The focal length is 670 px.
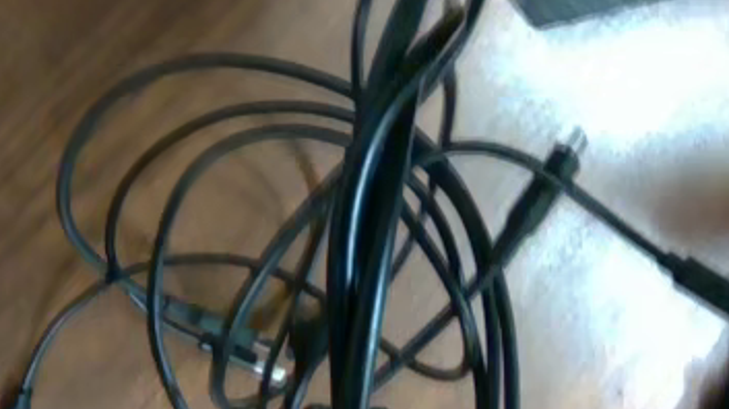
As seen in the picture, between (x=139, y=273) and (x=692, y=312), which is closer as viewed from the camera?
(x=139, y=273)

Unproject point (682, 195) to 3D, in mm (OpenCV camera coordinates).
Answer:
(168, -5, 354)

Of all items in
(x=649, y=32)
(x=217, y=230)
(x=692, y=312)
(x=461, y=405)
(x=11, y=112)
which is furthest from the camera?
(x=692, y=312)

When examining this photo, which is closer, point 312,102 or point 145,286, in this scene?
point 145,286

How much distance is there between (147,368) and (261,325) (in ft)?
0.15

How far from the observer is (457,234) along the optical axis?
0.30m

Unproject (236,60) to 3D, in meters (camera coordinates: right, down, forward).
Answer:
(-0.050, -0.056, 0.262)

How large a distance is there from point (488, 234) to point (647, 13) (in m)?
0.14

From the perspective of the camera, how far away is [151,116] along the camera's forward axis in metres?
0.25

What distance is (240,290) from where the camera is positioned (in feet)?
0.87

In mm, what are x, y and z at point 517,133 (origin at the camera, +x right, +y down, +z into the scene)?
(71, -33, 313)

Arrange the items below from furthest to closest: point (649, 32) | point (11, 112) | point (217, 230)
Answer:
1. point (649, 32)
2. point (217, 230)
3. point (11, 112)

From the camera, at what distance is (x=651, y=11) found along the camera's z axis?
0.34m

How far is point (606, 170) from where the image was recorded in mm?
334

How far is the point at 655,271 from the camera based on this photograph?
0.35m

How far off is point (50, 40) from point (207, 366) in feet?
0.44

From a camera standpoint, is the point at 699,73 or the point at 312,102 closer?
the point at 312,102

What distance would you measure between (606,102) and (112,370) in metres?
0.26

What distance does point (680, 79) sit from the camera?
34.9 centimetres

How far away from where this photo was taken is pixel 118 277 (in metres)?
0.25

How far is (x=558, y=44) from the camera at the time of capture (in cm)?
31.8

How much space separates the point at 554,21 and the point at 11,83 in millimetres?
182

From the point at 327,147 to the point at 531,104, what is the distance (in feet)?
0.34
